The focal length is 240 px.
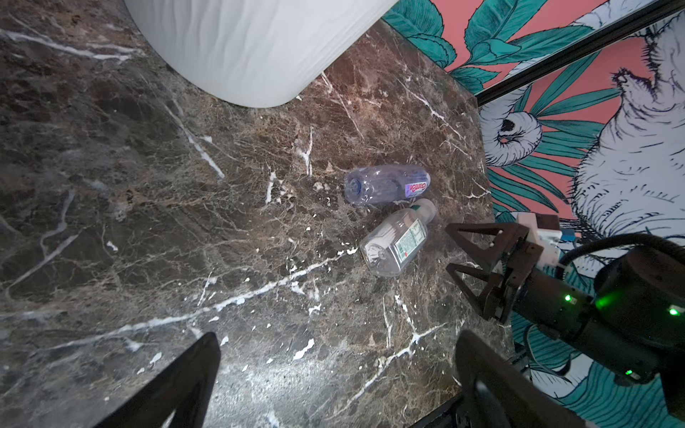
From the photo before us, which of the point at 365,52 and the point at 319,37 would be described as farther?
the point at 365,52

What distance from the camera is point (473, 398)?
0.277ft

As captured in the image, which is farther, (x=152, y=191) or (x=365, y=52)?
(x=365, y=52)

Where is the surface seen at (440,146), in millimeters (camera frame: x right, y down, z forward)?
(249, -135, 574)

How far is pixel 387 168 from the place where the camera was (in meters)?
0.360

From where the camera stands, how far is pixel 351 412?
310mm

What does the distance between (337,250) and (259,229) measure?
11.5 cm

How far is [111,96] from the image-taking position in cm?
21.7

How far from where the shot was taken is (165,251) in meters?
0.222

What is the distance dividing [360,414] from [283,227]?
253mm

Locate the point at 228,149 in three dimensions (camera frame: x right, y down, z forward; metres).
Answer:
(-0.121, -0.060, 0.273)

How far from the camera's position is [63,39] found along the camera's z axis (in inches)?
8.02

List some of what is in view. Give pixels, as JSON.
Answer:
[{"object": "clear squarish bottle", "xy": [394, 241]}]

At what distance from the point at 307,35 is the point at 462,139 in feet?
1.975

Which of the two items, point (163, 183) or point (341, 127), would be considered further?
point (341, 127)

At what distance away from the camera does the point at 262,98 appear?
0.921 feet

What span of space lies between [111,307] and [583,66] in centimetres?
104.1

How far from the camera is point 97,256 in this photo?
0.639 ft
